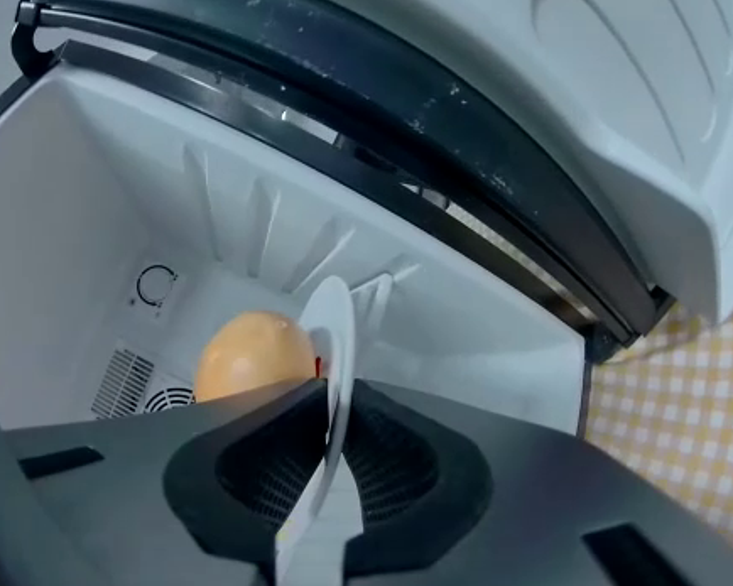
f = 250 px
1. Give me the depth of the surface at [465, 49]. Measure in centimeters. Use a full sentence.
The z-distance from the camera to the surface at [465, 49] is 5.8 centimeters.
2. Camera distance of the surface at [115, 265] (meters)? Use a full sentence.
The camera sees the surface at [115, 265] at a depth of 0.179 meters.
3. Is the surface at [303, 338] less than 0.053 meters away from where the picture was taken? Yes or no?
No
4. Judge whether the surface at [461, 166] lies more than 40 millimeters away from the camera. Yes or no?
Yes
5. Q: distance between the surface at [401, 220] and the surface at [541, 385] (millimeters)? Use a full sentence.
The segment joining the surface at [401, 220] and the surface at [541, 385] has a length of 207 millimeters.
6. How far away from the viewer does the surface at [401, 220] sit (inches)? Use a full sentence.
The distance between the lens and the surface at [401, 220] is 4.8 inches.
